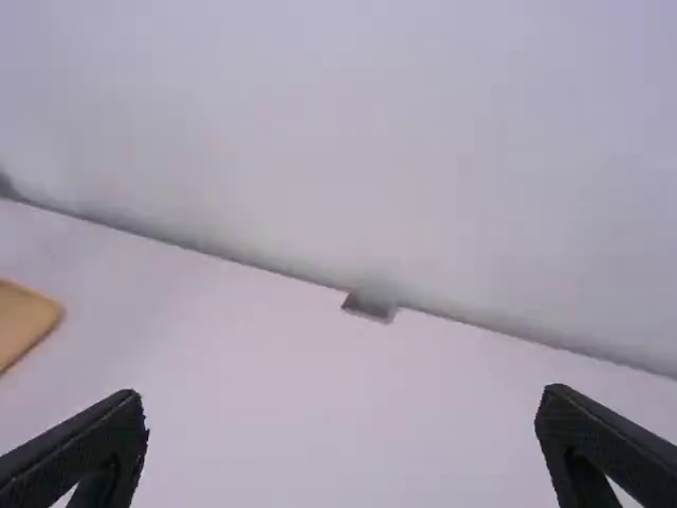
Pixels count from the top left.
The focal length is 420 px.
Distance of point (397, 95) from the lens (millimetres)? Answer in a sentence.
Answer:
Seen from the camera, point (397, 95) lies at a depth of 365 millimetres.
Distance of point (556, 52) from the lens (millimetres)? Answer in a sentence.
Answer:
Seen from the camera, point (556, 52) lies at a depth of 293 millimetres.
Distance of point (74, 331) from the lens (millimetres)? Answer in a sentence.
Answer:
Seen from the camera, point (74, 331) lies at a depth of 519 millimetres.
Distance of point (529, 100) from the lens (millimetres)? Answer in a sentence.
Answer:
Seen from the camera, point (529, 100) lies at a depth of 321 millimetres.
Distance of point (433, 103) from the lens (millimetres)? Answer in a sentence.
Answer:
Seen from the camera, point (433, 103) lies at a depth of 356 millimetres.
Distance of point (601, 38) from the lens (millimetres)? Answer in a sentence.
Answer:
Seen from the camera, point (601, 38) lies at a depth of 277 millimetres.
